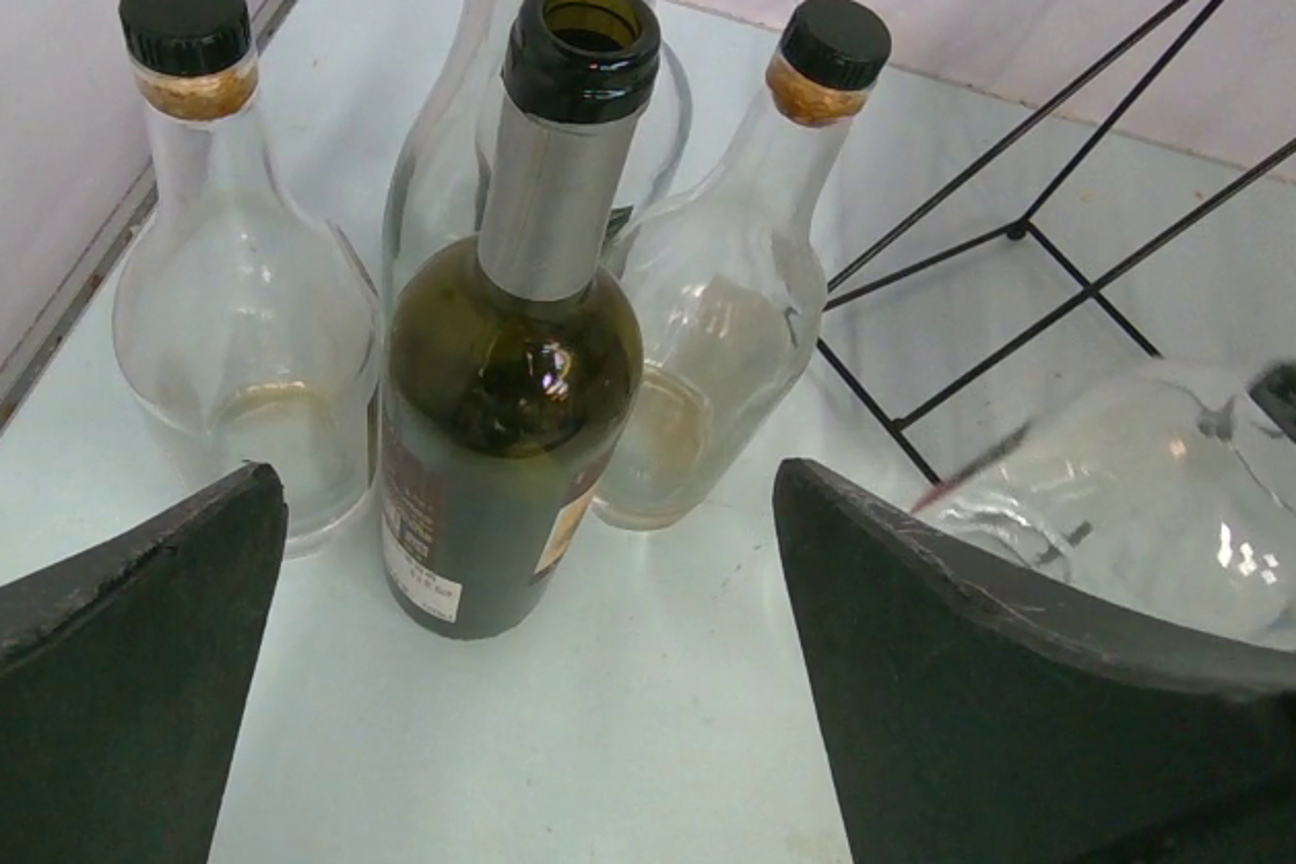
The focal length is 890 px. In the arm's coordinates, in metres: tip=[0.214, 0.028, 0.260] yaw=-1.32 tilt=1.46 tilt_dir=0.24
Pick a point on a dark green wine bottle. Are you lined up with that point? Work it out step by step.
Dark green wine bottle: at (512, 374)
Going straight down, the gripper lands at: (443, 750)
Offset right in the picture ≈ 0.005 m
Offset up in the picture ≈ 0.056 m
Picture right, in the arm's axes = (cos(yaw), sin(yaw)) = (cos(-1.32), sin(-1.32)) = (0.248, -0.969)
Picture up, in the arm's axes = (-sin(yaw), cos(yaw)) = (0.969, 0.248)
Move = offset right · picture right + offset up · picture up = 0.005 · (0.248, -0.969) + 0.056 · (0.969, 0.248) = (0.056, 0.009) m
Goal = tip + move = (0.214, 0.028) + (0.056, 0.009) = (0.270, 0.037) m
Distance to move = √(0.056² + 0.009²) = 0.057 m
Lined up (within 0.02 m)? 0.057 ≥ 0.02, so no
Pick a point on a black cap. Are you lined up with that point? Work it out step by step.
Black cap: at (184, 9)
Going straight down, the gripper lands at: (443, 750)
Offset right in the picture ≈ -0.077 m
Offset up in the picture ≈ 0.113 m
Picture right, in the arm's axes = (cos(yaw), sin(yaw)) = (cos(-1.32), sin(-1.32)) = (0.248, -0.969)
Picture up, in the arm's axes = (-sin(yaw), cos(yaw)) = (0.969, 0.248)
Move = offset right · picture right + offset up · picture up = -0.077 · (0.248, -0.969) + 0.113 · (0.969, 0.248) = (0.090, 0.103) m
Goal = tip + move = (0.214, 0.028) + (0.090, 0.103) = (0.304, 0.131) m
Distance to move = √(0.090² + 0.103²) = 0.137 m
Lined up (within 0.02 m)? 0.137 ≥ 0.02, so no
